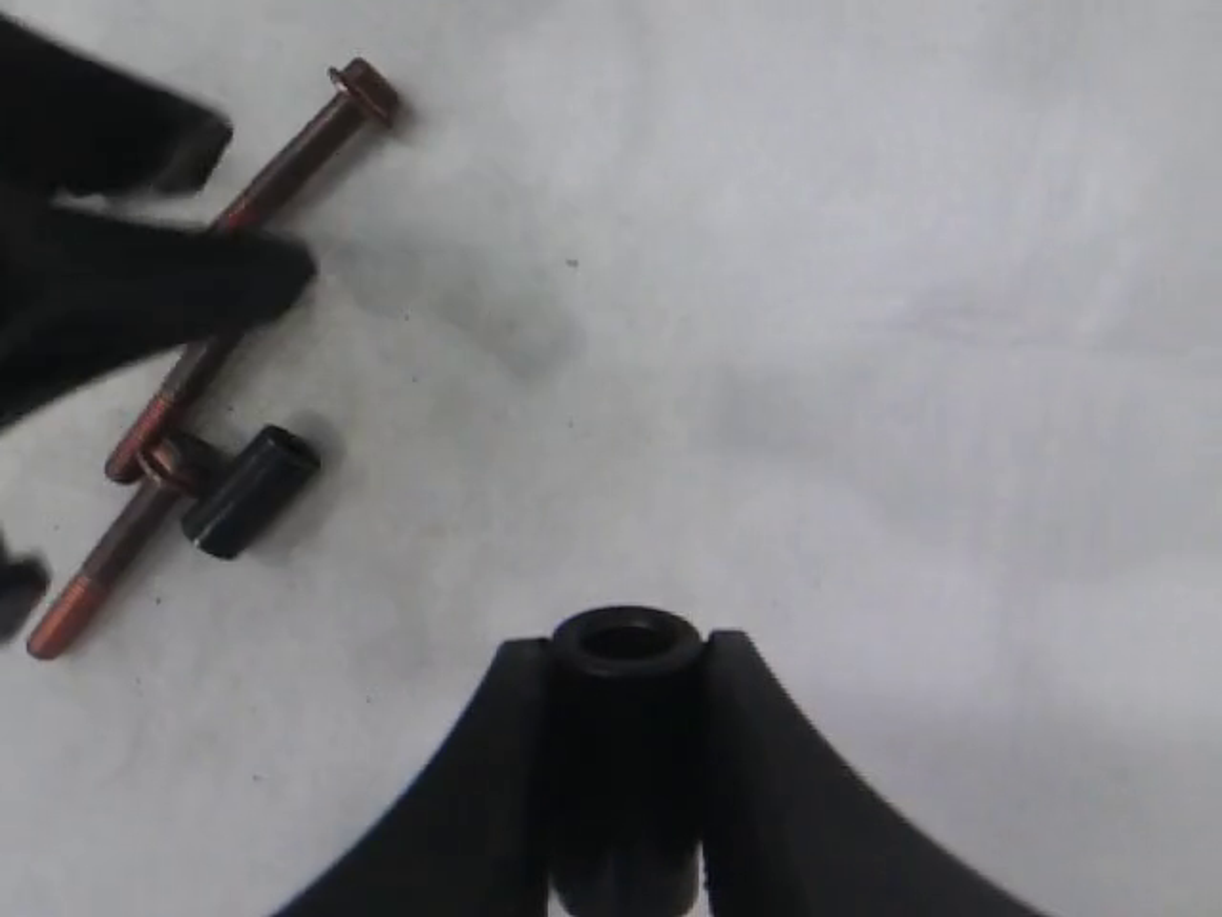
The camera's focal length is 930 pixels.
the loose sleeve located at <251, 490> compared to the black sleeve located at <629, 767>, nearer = the black sleeve
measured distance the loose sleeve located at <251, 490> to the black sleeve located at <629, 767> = 17 cm
